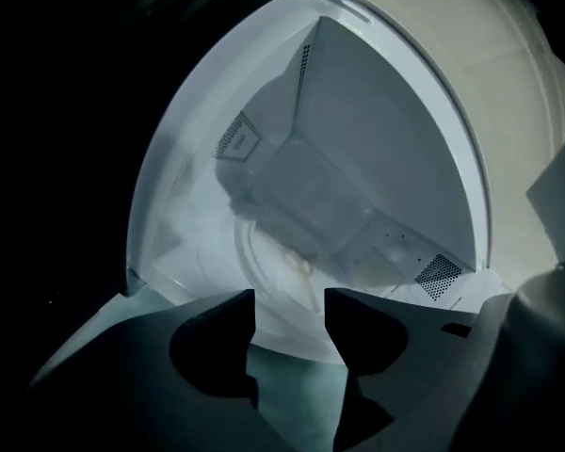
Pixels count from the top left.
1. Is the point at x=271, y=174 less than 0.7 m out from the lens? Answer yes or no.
Yes
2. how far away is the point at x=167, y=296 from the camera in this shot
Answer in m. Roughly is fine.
0.09 m
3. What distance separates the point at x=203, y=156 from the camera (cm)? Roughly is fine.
6 cm
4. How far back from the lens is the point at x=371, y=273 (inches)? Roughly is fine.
10 in
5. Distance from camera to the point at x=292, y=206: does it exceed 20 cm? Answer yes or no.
Yes
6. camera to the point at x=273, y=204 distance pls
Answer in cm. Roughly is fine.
32 cm
